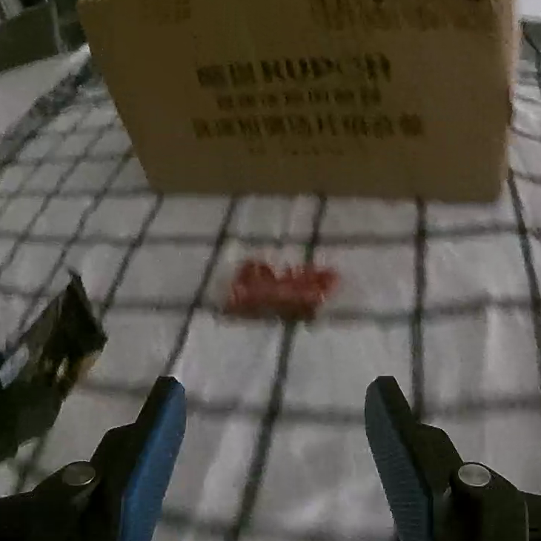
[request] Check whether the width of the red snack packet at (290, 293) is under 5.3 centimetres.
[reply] yes
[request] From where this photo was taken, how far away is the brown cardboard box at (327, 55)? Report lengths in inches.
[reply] about 8.0 inches
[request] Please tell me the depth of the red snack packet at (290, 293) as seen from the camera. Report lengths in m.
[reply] about 0.213 metres
